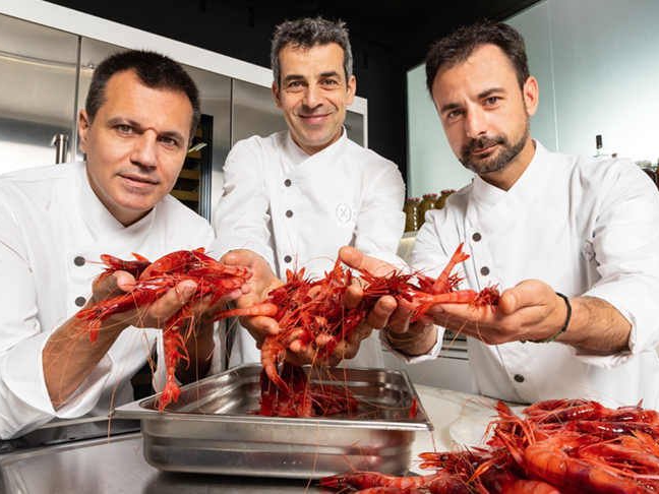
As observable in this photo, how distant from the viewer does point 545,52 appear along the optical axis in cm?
392

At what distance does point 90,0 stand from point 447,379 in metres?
4.23

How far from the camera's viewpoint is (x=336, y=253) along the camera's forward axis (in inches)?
90.3

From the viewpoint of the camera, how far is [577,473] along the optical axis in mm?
723

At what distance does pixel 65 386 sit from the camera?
1341mm

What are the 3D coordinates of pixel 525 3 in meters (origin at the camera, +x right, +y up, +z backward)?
(1.80, 2.24, -4.03)

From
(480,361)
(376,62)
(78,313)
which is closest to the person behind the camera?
(78,313)

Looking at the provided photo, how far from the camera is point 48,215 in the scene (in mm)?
1773

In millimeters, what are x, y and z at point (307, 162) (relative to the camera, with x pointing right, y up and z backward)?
(-116, 452, -2348)

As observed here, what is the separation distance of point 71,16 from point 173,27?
96 centimetres

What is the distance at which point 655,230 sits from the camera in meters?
1.66

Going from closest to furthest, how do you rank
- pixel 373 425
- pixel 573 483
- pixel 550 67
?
pixel 573 483
pixel 373 425
pixel 550 67

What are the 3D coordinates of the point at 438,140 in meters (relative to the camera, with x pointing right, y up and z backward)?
(1.24, 1.20, -4.97)

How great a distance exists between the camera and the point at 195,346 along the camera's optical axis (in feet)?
6.01

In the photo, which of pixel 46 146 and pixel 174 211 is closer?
pixel 174 211

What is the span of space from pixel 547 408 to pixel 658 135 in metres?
2.84

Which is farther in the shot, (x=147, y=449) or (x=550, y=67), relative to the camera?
(x=550, y=67)

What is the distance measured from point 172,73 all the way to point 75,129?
190cm

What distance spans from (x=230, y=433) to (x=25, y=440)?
2.32ft

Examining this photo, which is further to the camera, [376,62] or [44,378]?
[376,62]

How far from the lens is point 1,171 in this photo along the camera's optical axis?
299 centimetres

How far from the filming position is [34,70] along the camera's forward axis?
123 inches

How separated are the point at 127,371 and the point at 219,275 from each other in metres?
0.85
